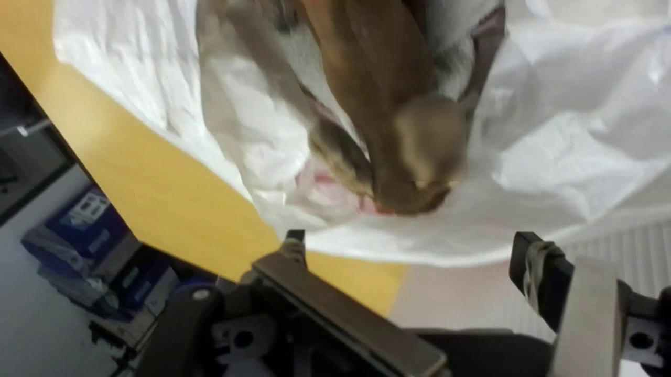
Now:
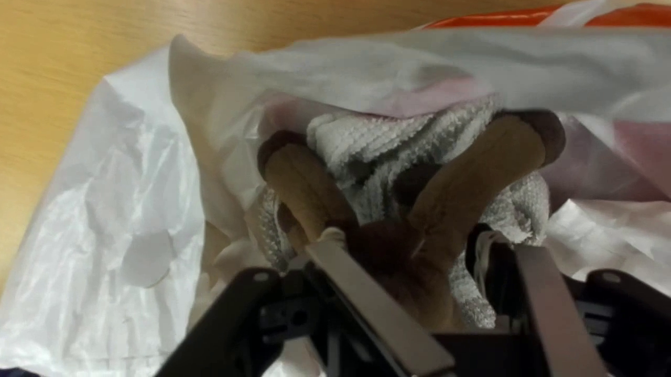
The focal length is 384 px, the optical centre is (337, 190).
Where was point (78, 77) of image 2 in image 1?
out of view
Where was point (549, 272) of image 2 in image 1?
on the gripper
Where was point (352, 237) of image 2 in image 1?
moved
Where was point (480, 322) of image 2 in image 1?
[455, 65]
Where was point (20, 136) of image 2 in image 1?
out of view
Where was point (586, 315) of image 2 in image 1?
on the gripper
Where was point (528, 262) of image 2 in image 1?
on the gripper
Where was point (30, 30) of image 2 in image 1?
out of view
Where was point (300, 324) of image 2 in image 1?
on the gripper
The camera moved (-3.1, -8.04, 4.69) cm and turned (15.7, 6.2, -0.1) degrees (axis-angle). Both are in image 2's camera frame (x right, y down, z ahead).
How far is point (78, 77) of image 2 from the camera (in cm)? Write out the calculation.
In image 1: out of view, so can't triangulate
Estimated depth: about 28.6 cm
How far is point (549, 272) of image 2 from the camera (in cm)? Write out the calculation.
In image 1: it moves with the camera, so can't triangulate
Estimated depth: about 11.1 cm
